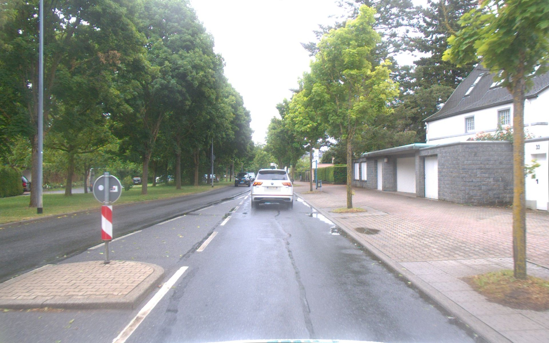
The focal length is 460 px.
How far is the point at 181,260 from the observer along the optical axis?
7.90 m

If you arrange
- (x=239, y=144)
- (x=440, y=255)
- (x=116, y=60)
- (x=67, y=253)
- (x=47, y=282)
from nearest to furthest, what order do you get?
(x=47, y=282) → (x=67, y=253) → (x=440, y=255) → (x=116, y=60) → (x=239, y=144)

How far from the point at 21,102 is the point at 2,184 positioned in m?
19.2

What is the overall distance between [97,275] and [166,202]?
1591 centimetres

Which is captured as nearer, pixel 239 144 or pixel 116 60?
pixel 116 60

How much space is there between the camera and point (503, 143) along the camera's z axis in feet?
60.4

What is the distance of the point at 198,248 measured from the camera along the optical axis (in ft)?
29.8

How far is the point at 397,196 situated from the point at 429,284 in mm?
18049

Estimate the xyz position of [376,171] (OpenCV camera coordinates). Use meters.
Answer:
(7.04, 0.22, 33.32)

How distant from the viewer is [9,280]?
6.24 metres

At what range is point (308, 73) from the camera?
18.8m

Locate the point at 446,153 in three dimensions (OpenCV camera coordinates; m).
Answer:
(7.20, -0.62, 19.82)

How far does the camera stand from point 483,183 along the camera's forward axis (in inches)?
722

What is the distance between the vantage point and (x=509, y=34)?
5061 mm

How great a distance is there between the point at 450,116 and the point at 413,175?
9422 mm

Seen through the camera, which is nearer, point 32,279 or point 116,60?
point 32,279

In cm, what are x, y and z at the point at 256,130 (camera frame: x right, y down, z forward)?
(-300, -482, 6118)

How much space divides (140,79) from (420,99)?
2656cm

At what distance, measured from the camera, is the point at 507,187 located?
1846 centimetres

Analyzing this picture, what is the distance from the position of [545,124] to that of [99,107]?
2393 cm

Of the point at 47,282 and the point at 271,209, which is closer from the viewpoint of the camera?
the point at 47,282

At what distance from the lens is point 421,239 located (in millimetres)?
10170

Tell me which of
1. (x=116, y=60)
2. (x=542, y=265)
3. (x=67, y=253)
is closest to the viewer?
(x=67, y=253)
